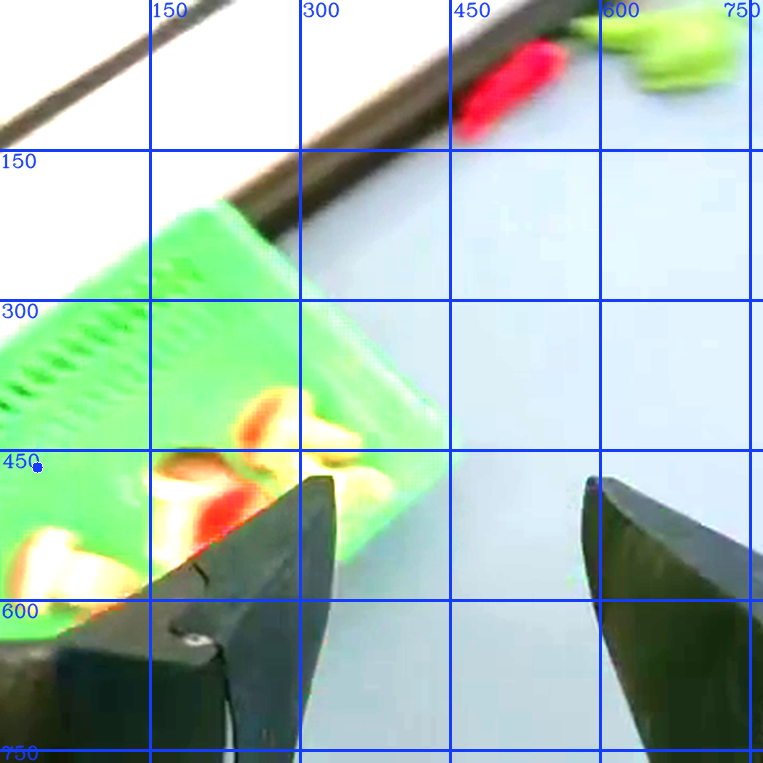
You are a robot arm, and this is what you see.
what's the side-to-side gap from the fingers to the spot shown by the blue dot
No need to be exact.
left: 136 millimetres
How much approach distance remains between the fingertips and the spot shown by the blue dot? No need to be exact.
114 millimetres
